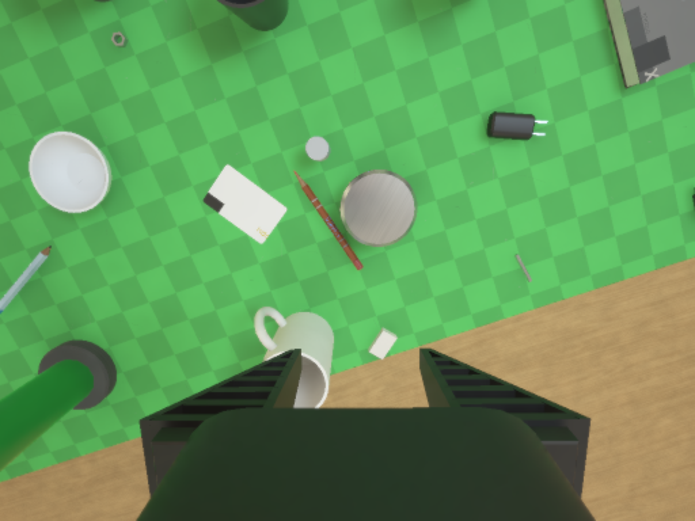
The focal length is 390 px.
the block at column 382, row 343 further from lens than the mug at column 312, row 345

Yes.

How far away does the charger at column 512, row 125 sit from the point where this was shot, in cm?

42.4

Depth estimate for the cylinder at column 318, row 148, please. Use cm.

41.5

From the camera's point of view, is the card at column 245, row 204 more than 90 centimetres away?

No.

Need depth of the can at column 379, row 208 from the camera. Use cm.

42.9

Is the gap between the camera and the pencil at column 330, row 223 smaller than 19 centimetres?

No.

